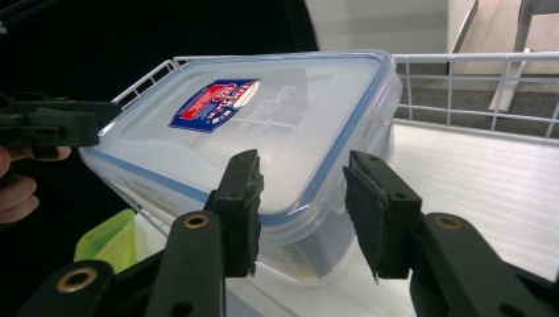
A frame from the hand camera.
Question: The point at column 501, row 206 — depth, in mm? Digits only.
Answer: 340

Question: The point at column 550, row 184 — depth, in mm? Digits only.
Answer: 340

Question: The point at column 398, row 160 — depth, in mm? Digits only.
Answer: 441

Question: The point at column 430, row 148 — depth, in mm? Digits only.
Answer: 435

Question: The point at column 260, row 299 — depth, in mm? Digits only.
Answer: 349

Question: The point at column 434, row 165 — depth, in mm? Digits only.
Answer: 412

